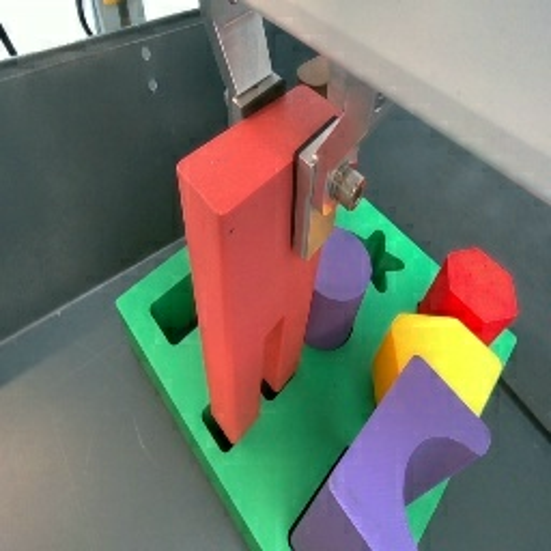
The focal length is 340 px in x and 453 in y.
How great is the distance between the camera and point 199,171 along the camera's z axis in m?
0.112

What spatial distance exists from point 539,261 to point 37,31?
62.8 centimetres

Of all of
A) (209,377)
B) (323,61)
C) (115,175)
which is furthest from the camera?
(115,175)

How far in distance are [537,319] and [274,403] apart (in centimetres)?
24.3

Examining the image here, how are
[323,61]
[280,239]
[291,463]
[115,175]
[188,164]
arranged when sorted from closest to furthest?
[188,164] → [280,239] → [291,463] → [323,61] → [115,175]

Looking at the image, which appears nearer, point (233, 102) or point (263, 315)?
point (233, 102)

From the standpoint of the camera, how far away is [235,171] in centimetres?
11.2

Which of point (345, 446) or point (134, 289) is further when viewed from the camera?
point (134, 289)

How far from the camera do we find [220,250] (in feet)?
0.368

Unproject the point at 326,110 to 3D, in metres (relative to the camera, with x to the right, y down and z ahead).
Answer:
(0.022, -0.048, 0.129)

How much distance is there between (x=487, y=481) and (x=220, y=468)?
0.709 ft

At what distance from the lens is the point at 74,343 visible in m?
0.289

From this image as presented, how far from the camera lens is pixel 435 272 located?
0.981 feet

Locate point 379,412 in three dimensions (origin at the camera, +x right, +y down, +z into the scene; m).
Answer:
(0.042, 0.039, 0.127)

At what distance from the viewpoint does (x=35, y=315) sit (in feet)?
0.961

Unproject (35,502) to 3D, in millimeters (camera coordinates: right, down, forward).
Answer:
(-163, 119, 232)

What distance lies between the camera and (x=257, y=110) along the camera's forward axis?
129 mm

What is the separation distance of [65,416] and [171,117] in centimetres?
20.7

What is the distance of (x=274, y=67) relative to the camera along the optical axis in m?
0.347

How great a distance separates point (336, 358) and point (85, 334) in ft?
0.712

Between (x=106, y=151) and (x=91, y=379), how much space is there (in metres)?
0.143

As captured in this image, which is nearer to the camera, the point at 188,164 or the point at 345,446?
the point at 188,164

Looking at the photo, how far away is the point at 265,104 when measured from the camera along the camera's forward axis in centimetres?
13.1
